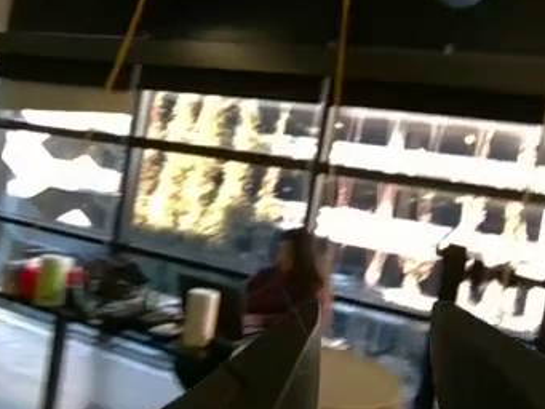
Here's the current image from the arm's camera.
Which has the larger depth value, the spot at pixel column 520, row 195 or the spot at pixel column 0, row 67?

The spot at pixel column 0, row 67.

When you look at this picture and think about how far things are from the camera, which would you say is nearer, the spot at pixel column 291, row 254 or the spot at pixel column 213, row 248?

The spot at pixel column 291, row 254.

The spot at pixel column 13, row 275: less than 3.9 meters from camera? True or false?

True.

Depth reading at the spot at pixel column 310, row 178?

Around 3.54 meters.

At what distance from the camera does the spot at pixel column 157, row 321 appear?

Around 2.25 meters.

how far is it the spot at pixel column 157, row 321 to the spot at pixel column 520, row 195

Around 2.19 meters.

